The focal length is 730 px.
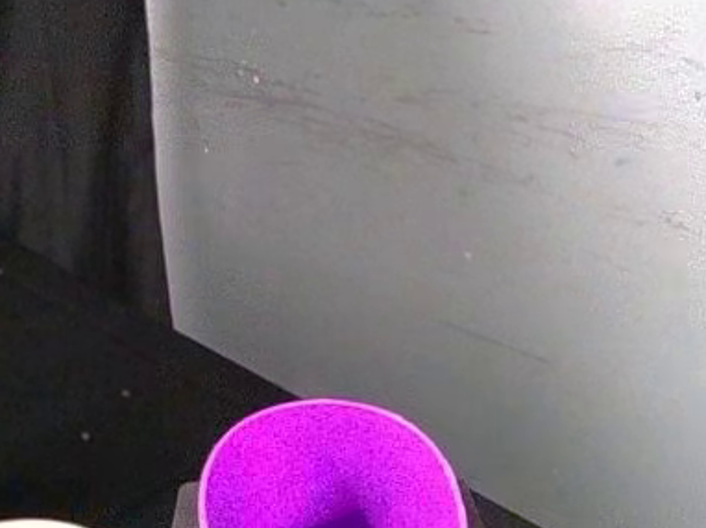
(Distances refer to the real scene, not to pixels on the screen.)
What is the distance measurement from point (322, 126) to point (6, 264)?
395 millimetres

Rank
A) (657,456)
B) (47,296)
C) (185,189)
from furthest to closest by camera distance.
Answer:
(185,189), (657,456), (47,296)

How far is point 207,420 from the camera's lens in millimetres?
555

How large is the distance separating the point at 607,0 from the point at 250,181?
492 millimetres

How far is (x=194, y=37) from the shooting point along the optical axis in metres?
0.95

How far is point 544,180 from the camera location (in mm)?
738

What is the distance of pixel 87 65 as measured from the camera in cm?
91.1

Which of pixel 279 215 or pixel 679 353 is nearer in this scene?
pixel 679 353

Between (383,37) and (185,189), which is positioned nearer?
(383,37)

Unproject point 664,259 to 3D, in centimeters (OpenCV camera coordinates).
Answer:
(28.1, -0.5, 69.6)

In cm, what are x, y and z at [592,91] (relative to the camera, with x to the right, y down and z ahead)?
(21.7, -15.9, 68.7)

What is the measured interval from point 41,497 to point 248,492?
14.57 inches

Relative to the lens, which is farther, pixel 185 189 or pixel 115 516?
pixel 185 189

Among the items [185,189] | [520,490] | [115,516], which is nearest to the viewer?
[115,516]

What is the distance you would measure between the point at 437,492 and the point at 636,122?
597mm

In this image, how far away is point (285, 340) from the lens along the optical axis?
1.02 meters

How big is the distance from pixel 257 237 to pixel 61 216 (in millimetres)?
278

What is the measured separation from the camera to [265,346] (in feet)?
3.45

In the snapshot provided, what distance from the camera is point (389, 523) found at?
165 mm

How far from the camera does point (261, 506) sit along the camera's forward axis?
16.2 centimetres

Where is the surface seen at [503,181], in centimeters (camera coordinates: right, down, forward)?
(15.2, -8.5, 76.2)

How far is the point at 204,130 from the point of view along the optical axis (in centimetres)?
99.0

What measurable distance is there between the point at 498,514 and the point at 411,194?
409mm
